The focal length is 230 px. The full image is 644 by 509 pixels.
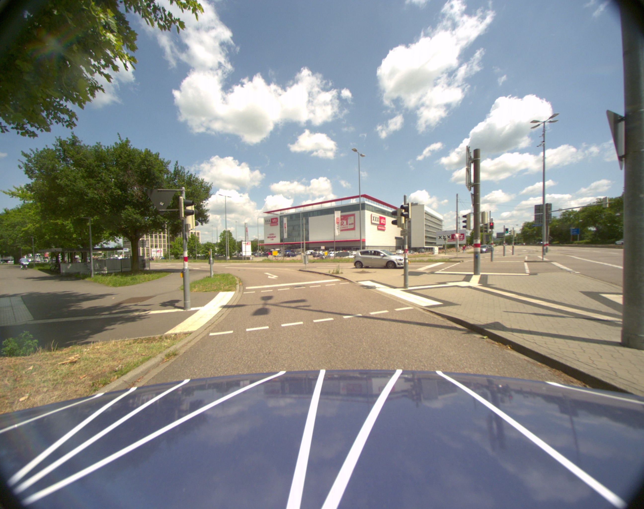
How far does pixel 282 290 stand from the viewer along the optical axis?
10352 millimetres

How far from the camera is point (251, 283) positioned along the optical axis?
13298mm

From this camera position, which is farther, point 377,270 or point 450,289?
point 377,270

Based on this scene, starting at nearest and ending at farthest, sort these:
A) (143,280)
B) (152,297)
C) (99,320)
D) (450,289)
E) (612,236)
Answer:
1. (99,320)
2. (450,289)
3. (152,297)
4. (143,280)
5. (612,236)

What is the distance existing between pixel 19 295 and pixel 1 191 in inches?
1308

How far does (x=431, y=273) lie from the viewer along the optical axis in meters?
14.2

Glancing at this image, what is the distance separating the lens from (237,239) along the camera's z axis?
75.6m

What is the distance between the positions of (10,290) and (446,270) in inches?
1010

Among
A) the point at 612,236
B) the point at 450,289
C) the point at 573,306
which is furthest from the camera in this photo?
the point at 612,236

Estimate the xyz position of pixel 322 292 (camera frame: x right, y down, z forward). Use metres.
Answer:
(-0.05, 1.45, 9.31)

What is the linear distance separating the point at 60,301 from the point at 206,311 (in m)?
7.72

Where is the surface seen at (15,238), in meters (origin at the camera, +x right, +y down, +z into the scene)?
(-58.39, -3.43, 42.86)

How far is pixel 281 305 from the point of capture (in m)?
7.38

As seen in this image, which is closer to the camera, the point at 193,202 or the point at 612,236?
the point at 193,202

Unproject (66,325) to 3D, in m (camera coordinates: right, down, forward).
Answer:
(-6.89, 1.84, 6.07)

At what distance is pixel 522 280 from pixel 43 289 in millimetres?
25277

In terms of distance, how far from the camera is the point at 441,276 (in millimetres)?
12300

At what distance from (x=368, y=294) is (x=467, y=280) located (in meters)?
5.86

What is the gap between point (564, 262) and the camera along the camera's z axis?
16731 millimetres

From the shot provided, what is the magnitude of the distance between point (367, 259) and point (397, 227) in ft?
28.3

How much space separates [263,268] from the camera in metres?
24.8

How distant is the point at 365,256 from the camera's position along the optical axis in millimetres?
18274
